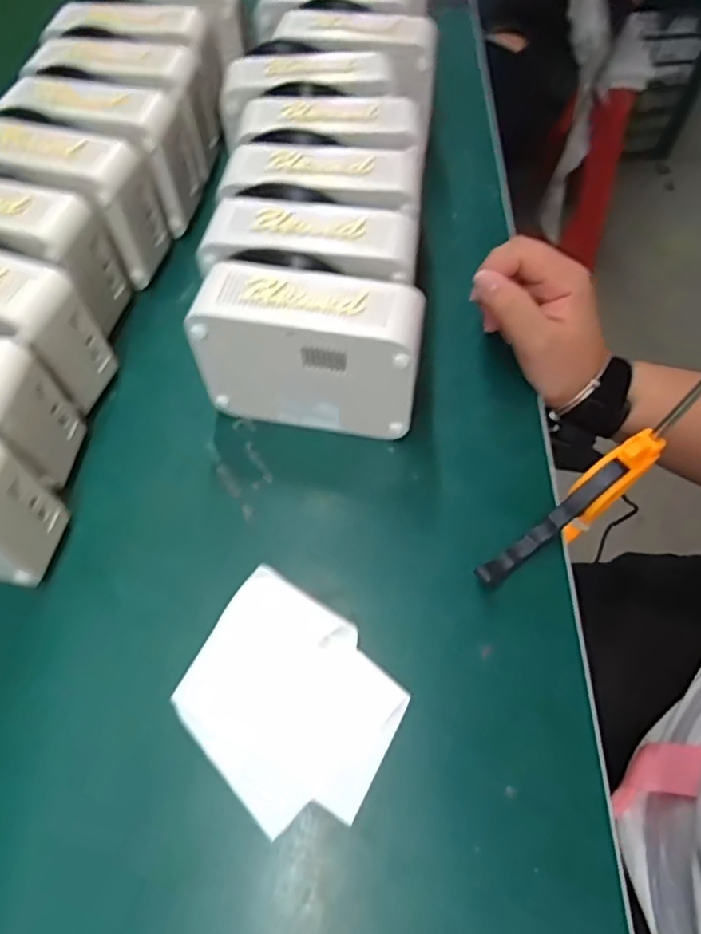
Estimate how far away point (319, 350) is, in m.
0.347
